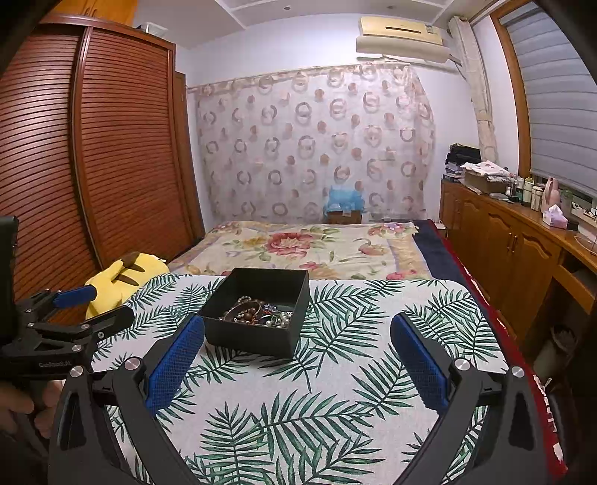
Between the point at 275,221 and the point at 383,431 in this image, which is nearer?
the point at 383,431

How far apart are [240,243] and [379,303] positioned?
109.8 centimetres

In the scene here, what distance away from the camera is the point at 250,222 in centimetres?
159.3

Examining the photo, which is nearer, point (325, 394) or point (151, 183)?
point (325, 394)

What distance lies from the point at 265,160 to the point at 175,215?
1.136 metres

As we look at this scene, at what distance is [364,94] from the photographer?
5.476ft

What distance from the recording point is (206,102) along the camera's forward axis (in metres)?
1.880

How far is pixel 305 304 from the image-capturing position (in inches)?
13.30

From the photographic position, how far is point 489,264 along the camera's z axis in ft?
3.727

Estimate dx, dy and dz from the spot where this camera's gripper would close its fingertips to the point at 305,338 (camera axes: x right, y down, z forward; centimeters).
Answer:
(0.9, 8.2, 17.1)

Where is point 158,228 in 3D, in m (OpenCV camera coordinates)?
(-0.775, -0.128, 1.107)

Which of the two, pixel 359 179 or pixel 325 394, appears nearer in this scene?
pixel 325 394

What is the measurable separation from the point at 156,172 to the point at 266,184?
1.242m

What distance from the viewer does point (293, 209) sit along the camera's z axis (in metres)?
2.249

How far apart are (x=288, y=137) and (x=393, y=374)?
213.1 cm

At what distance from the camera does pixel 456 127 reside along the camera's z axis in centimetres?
157.3

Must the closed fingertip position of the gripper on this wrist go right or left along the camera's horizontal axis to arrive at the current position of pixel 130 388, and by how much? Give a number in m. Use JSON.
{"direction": "left", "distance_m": 0.054}

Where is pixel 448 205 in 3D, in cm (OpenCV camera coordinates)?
(139.0, -42.5, 176.0)

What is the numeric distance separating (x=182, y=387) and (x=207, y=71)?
8.901 ft

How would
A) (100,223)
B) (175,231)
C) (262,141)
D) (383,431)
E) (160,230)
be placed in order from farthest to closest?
(262,141) → (175,231) → (160,230) → (100,223) → (383,431)

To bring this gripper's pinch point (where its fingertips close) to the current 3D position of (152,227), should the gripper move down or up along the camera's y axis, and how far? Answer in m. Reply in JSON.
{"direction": "up", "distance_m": 0.167}

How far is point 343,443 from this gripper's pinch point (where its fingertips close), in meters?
0.155

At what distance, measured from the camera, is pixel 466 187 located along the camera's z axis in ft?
4.731

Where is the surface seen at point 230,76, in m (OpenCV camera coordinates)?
(-0.685, -1.784, 1.758)

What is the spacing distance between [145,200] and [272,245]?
764mm

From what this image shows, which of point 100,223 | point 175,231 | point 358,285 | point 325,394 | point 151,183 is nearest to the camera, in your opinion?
point 325,394

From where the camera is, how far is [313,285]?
0.406 m
